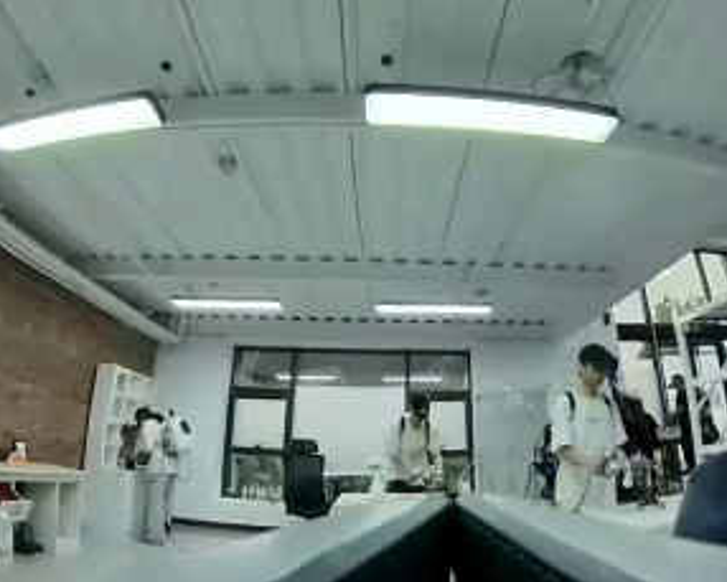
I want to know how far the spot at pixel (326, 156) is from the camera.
The camera is separated from the spot at pixel (326, 156) by 2.47 m.
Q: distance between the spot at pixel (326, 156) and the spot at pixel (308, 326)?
Measured in 3D, the distance from the spot at pixel (326, 156) to the spot at pixel (308, 326) is 3.49 m.
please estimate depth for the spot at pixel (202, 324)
The distance between the lens and the spot at pixel (202, 324) is 5.39 m.
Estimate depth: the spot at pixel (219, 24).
The distance from the camera to the spot at pixel (219, 24) comes out to 1.63 m.
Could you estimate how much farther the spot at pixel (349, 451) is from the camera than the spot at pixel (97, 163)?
The extra depth of the spot at pixel (349, 451) over the spot at pixel (97, 163) is 2.43 m.
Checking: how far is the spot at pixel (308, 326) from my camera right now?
The distance between the lens and the spot at pixel (308, 326) is 5.62 m.
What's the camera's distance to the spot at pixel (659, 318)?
The spot at pixel (659, 318) has a depth from the camera of 5.35 m.
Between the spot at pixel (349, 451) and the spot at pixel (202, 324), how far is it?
Measured in 3D, the distance from the spot at pixel (202, 324) to the spot at pixel (349, 451) is 2.71 m.
